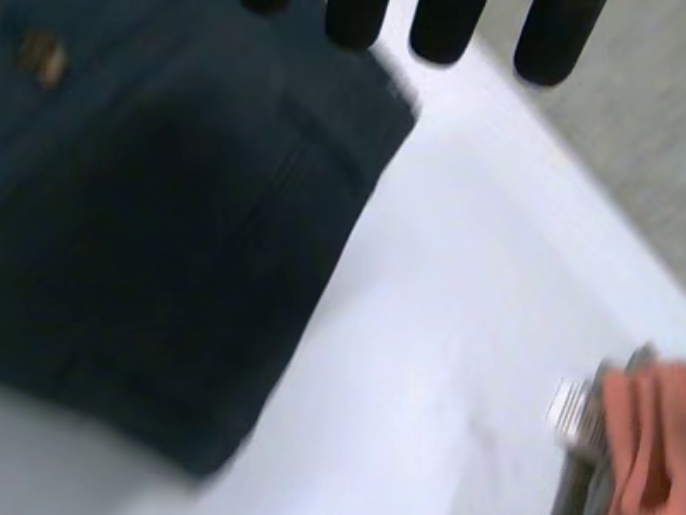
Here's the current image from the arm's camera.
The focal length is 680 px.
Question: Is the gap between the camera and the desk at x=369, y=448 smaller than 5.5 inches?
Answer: no

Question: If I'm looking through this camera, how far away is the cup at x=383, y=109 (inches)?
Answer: can't see any cup

